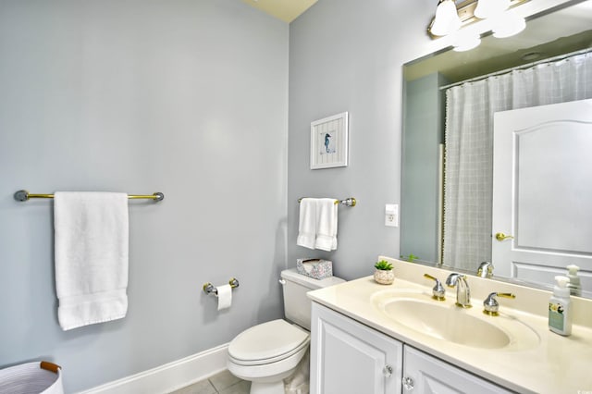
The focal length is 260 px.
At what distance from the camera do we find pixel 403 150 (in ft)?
4.61

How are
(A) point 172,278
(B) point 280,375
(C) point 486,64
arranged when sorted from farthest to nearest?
(A) point 172,278
(B) point 280,375
(C) point 486,64

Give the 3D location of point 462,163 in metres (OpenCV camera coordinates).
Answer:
(0.77, -0.15, 1.19)

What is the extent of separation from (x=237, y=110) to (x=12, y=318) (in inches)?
64.9

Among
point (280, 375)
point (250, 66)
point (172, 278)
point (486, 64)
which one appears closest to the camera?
point (486, 64)

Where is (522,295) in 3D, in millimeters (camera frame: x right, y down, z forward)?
(848, 370, 974)

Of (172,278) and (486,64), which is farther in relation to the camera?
(172,278)

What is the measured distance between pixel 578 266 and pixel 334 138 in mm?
1285

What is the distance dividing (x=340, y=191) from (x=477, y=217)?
0.77m

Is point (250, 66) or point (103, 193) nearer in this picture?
point (103, 193)

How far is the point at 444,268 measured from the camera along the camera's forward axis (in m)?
1.22

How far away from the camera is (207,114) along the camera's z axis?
177cm

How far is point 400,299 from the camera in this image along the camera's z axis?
113cm

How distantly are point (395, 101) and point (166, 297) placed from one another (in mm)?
1793

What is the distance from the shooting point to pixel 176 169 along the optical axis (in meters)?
1.66

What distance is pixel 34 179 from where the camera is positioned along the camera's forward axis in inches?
49.6

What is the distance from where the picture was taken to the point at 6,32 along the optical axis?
120 cm

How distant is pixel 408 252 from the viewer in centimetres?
137

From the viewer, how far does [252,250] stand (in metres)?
1.99

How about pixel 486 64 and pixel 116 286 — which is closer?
pixel 486 64

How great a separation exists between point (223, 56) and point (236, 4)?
1.39ft

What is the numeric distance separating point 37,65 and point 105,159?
51 centimetres

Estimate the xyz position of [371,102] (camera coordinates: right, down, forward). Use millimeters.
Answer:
(450, -565, 1548)
